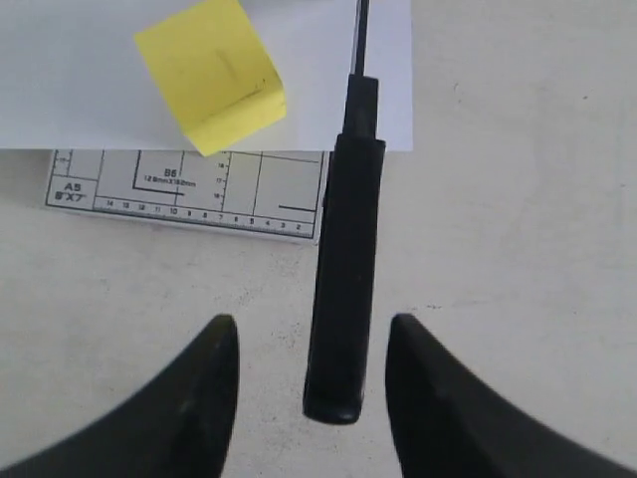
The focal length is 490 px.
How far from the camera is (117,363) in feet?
1.124

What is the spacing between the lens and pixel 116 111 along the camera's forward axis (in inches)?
12.77

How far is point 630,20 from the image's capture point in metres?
0.373

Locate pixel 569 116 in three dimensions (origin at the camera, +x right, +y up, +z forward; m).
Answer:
(0.185, 0.075, 0.363)

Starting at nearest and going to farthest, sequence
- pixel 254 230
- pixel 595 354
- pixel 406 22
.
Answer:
pixel 254 230 < pixel 595 354 < pixel 406 22

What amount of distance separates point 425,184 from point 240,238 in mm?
140

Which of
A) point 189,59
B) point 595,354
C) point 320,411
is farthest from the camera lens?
point 595,354

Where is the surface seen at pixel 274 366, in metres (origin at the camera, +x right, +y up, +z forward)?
(-0.030, -0.103, 0.342)

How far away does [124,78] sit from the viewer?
32.7 cm

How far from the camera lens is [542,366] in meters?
0.340

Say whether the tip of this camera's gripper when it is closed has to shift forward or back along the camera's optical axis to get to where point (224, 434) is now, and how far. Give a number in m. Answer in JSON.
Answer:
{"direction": "back", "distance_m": 0.019}

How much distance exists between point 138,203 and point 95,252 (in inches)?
2.57

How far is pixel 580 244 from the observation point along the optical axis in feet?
1.150

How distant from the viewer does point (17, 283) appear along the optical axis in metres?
0.349

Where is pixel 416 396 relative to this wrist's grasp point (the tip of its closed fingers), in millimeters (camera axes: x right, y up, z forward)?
(20, -2, -26)

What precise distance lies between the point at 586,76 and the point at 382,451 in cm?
30.7

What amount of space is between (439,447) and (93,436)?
5.2cm

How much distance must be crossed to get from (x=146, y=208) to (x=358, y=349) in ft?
0.669

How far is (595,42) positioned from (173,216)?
1.089 ft

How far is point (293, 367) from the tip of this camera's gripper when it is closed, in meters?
0.233

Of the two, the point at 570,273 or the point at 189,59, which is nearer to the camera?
the point at 189,59

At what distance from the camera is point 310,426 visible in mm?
337

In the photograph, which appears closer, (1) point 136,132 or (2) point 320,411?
(2) point 320,411

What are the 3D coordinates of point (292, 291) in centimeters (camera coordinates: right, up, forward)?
(-1.8, -5.1, 34.8)

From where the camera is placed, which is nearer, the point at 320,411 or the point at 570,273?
the point at 320,411

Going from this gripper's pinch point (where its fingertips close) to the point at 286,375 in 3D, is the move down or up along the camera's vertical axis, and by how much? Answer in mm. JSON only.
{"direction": "down", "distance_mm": 77}

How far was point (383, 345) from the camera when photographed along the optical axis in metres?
0.343
